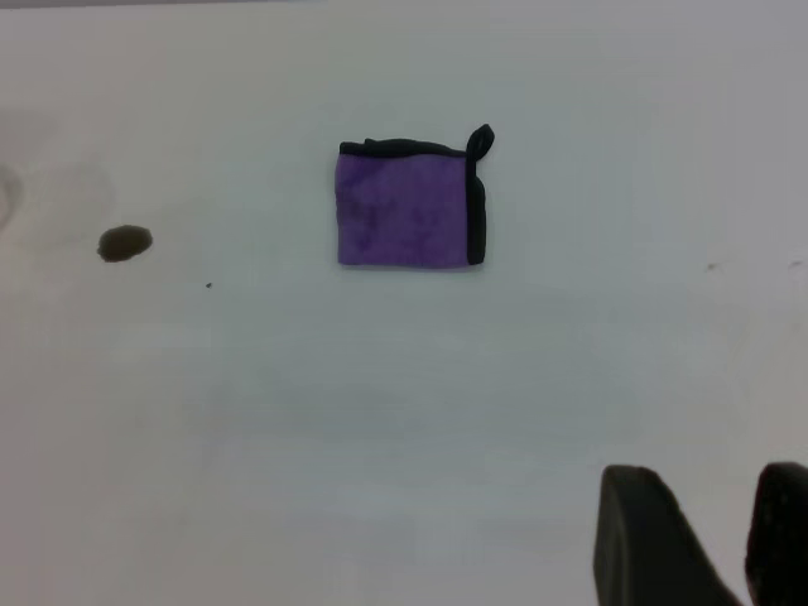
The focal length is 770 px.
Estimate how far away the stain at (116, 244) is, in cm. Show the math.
Actual size: about 4.2 cm
Opposite edges: (97, 250), (150, 234)
Apparent size = sqrt((150 - 97)^2 + (250 - 234)^2) = 55 px
Distance from the camera = focal length * actual size / apparent size = 770 * 4.2 / 55 = 58.8 cm
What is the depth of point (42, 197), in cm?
63.3
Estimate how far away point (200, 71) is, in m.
0.698
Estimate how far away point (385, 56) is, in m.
0.696
